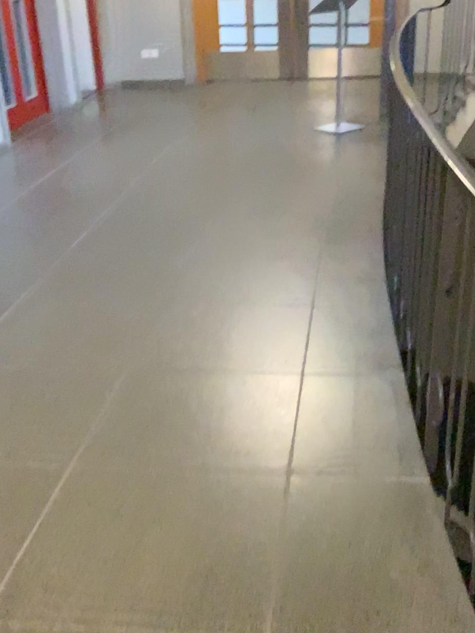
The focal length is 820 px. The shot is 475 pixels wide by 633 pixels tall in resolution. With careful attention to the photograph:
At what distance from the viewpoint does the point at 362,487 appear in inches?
94.1

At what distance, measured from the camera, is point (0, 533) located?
7.39 ft

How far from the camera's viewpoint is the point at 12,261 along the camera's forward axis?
4.41 m

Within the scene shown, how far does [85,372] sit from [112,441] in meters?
0.55

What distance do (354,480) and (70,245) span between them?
266 cm

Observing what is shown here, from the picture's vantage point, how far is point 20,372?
3.18 meters

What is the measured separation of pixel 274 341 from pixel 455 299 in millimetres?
1251

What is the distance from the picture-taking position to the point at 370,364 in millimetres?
3113

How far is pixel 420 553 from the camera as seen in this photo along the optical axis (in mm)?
2110

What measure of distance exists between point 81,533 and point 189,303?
166 cm

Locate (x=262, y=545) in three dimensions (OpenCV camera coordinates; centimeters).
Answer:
(7, 61, 216)

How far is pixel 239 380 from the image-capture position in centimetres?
304

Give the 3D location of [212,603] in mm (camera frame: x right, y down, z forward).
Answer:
(-61, 699, 1964)

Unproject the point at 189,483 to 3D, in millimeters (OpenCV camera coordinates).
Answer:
(-144, 501, 2434)

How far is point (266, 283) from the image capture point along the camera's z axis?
12.9 ft

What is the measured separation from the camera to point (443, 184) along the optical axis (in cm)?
242
